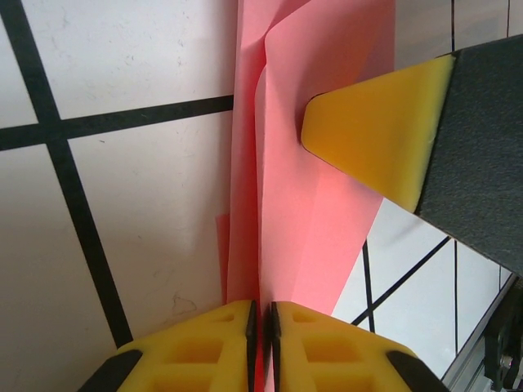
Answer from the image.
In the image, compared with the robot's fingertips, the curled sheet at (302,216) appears higher.
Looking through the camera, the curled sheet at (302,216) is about 109 mm away.
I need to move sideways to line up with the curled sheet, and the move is 13 mm right.
